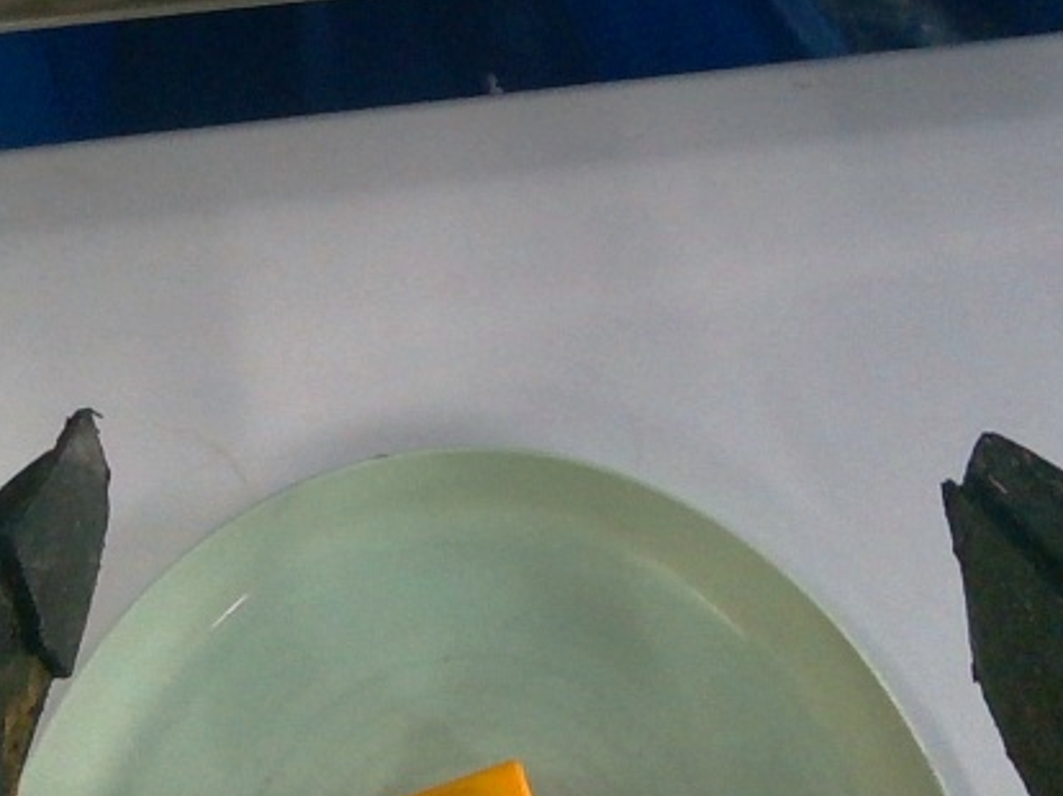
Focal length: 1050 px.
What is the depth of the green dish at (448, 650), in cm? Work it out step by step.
True size ~ 15.1 cm
Opposite edges: (96, 650), (853, 650)
Size in the image = 853 - 96 = 757 px
Depth = focal length * true size / size in the image = 1050 * 15.1 / 757 = 20.9 cm
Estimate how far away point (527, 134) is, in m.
0.301
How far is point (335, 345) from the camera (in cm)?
26.1
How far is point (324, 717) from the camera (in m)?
0.211
